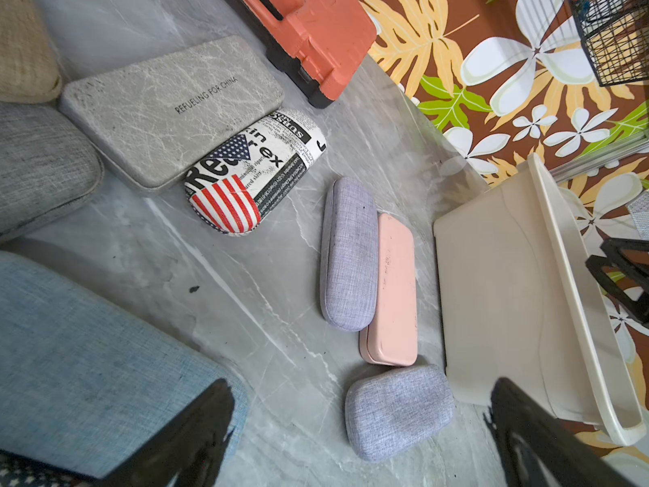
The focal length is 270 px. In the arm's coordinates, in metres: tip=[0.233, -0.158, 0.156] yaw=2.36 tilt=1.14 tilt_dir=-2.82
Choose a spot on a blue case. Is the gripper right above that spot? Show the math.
Blue case: at (78, 358)
Spot straight below the gripper: (211, 393)
Error right in the picture ≈ -0.073 m
Error up in the picture ≈ 0.014 m
Picture right, in the arm's axes = (cos(yaw), sin(yaw)) = (cos(2.36), sin(2.36)) = (-0.710, 0.704)
Picture up, in the arm's axes = (-sin(yaw), cos(yaw)) = (-0.704, -0.710)
Move = error right × picture right + error up × picture up = -0.073 × (-0.710, 0.704) + 0.014 × (-0.704, -0.710) = (0.042, -0.061) m
New position = tip + move = (0.233, -0.158) + (0.042, -0.061) = (0.275, -0.219) m
Length of the move = √(0.042² + (-0.061)²) = 0.074 m
Lined up (within 0.02 m)? 0.074 ≥ 0.02, so no
